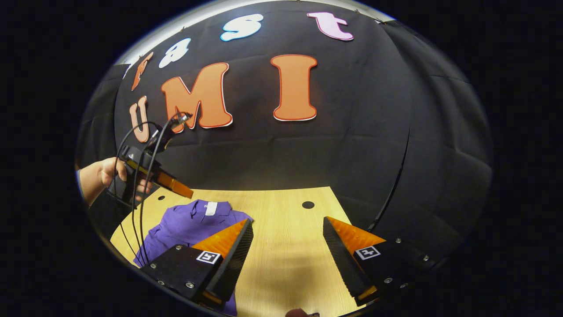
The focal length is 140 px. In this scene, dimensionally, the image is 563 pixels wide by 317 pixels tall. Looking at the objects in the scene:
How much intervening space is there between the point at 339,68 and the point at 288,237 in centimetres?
74.4

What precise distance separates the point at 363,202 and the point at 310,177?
412mm

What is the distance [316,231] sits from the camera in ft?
1.403

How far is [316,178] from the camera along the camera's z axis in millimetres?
693

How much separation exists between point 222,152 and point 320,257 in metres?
0.591

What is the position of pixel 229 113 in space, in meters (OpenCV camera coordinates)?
(-0.205, -0.217, 0.489)

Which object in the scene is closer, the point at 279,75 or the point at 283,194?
the point at 279,75

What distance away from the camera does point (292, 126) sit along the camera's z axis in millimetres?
542

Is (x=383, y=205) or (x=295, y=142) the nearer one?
(x=295, y=142)

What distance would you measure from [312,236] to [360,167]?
0.463 meters

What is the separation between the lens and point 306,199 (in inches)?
25.00

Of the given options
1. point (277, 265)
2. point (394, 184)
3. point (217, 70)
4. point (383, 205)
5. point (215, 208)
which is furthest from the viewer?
point (383, 205)

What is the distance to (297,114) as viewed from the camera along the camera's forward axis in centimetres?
51.3

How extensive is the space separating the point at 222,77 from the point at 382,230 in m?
1.324

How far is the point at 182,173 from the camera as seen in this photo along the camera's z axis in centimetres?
64.2

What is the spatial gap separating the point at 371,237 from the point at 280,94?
53.1 cm

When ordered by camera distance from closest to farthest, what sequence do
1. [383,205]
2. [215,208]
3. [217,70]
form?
[217,70] < [215,208] < [383,205]

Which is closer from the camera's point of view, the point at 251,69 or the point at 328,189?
the point at 251,69

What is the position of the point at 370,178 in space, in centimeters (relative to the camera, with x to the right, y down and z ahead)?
(47.9, 9.5, 65.8)

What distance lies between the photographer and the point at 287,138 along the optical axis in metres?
0.571

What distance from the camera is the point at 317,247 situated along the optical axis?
35.2 centimetres

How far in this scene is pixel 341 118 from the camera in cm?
53.0

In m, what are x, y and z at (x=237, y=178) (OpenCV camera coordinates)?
(-0.221, 0.089, 0.673)
